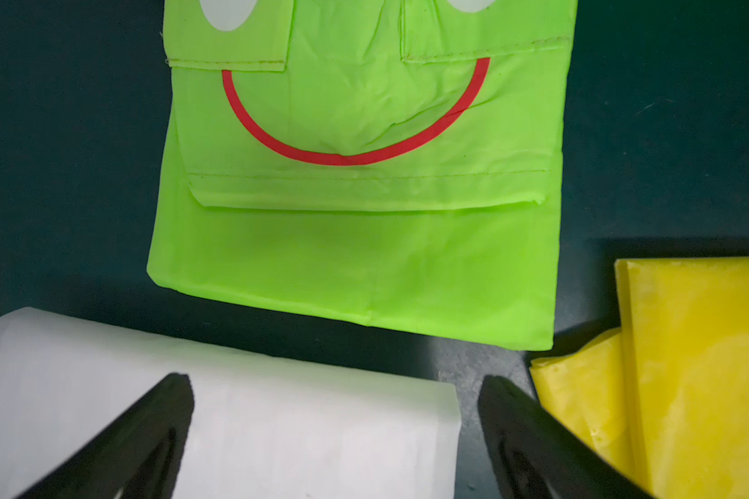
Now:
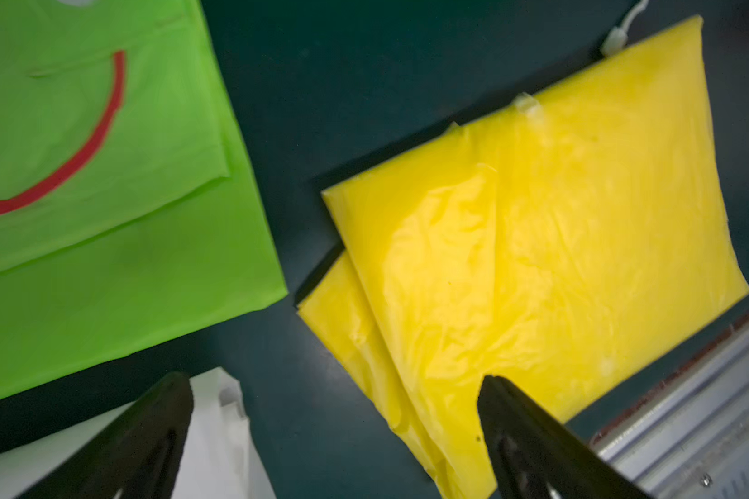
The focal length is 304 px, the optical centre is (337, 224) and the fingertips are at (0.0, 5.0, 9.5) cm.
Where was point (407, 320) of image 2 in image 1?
[687, 453]
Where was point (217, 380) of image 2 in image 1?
[458, 400]
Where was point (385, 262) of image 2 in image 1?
[687, 371]
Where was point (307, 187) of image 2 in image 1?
[591, 246]
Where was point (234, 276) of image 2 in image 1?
[502, 305]
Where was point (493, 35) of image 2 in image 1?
out of view
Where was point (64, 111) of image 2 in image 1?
[416, 98]
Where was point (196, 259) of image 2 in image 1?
[472, 270]
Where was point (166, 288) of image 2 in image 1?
[432, 285]
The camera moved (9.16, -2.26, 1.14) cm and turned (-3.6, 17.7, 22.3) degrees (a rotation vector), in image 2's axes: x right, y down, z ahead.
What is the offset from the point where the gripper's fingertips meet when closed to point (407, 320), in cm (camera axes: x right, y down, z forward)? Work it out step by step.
Same point in image 1: (687, 453)
Lens distortion: small
Without the rotation = (687, 453) rotated by (3.6, -17.7, -22.3) degrees = (554, 280)
Disparity in x = 554 − 407 = 147 px
Pixels from centre = 554 − 337 = 217 px
Depth = (focal length × move right − pixels from centre × move ahead) / disparity = (304 × 9.16 − 217 × 1.14) / 147 = (2784.64 − 247.38) / 147 = 2537.26 / 147 = 17.3 cm
Right of the camera ≈ 4.0 cm
Down from the camera ≈ 5.1 cm
From the fingertips = (right, down, depth) − fingertips = (4.0, 5.1, 17.3) − (0.0, 5.0, 9.5) = (4.0, 0.1, 7.8) cm
Is that point where the fingertips would close? no
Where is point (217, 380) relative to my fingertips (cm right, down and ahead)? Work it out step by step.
Same point in image 1: (458, 400)
Lens distortion: small
Without the rotation = (458, 400) rotated by (3.6, -17.7, -22.3) degrees = (405, 326)
Disparity in x = 405 − 217 = 188 px
Pixels from centre = 405 − 337 = 68 px
Depth = (focal length × move right − pixels from centre × move ahead) / disparity = (304 × 9.16 − 68 × 1.14) / 188 = (2784.64 − 77.52) / 188 = 2707.12 / 188 = 14.4 cm
Right of the camera ≈ -5.7 cm
Down from the camera ≈ 6.9 cm
From the fingertips = (right, down, depth) − fingertips = (-5.7, 6.9, 14.4) − (0.0, 5.0, 9.5) = (-5.7, 1.9, 4.9) cm
Is that point where the fingertips would close? no
